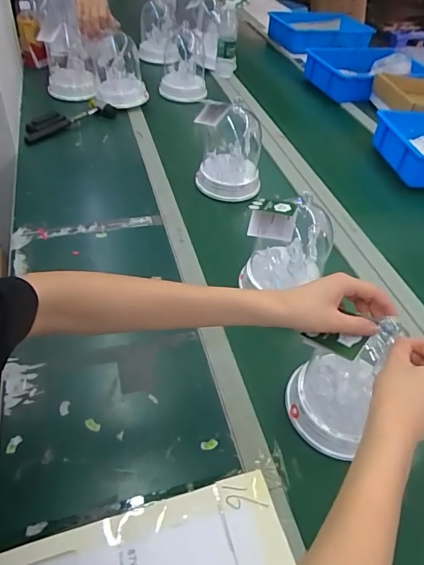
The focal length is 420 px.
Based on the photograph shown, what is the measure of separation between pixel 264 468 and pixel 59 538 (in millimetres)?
254

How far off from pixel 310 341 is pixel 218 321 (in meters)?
0.117

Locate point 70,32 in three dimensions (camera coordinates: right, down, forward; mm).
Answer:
(-395, -696, 1168)

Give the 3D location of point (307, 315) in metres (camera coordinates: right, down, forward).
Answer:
(0.104, 0.036, 0.457)

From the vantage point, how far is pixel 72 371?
0.617m

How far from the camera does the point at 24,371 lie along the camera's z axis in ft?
1.993

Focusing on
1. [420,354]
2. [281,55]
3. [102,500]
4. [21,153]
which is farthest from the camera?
[281,55]

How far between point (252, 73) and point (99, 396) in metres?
1.623

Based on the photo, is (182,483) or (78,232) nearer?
(182,483)

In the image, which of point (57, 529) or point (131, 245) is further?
point (131, 245)

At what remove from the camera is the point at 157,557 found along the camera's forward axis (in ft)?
1.521

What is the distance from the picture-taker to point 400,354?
0.425 meters

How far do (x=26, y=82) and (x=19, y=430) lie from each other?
114.2 centimetres

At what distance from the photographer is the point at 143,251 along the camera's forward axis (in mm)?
845

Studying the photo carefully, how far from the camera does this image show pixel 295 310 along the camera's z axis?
0.455 m

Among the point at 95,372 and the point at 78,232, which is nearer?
the point at 95,372

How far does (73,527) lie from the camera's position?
479 mm

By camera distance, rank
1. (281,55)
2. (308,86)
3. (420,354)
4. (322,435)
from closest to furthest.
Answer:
(420,354)
(322,435)
(308,86)
(281,55)

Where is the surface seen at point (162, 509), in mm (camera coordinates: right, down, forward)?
(-59, 271, 500)

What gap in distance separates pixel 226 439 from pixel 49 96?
1.146m

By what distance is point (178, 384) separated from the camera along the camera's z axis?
61.6 cm

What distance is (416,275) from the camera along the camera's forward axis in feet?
3.387

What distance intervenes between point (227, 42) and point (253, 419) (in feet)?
4.333
